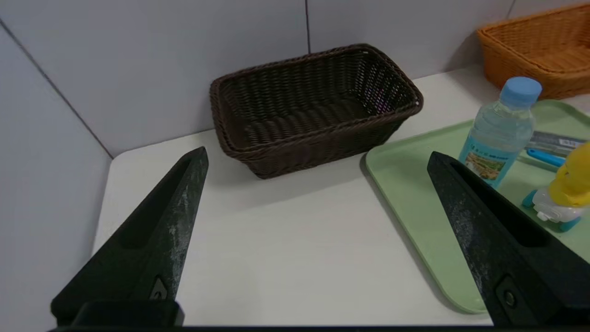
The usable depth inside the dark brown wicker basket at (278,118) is 0.094m.
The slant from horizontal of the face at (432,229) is 1°.
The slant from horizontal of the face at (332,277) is 0°.
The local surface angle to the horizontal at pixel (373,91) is 72°.
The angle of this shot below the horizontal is 47°.
